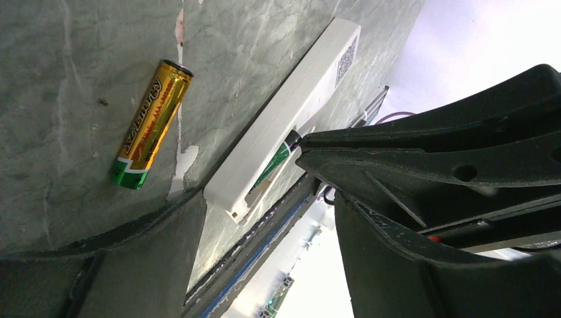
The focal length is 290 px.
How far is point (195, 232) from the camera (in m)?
0.132
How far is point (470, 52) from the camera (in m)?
0.576
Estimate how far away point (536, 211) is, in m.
0.126
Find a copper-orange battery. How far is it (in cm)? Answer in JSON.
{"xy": [172, 77], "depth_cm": 8.6}
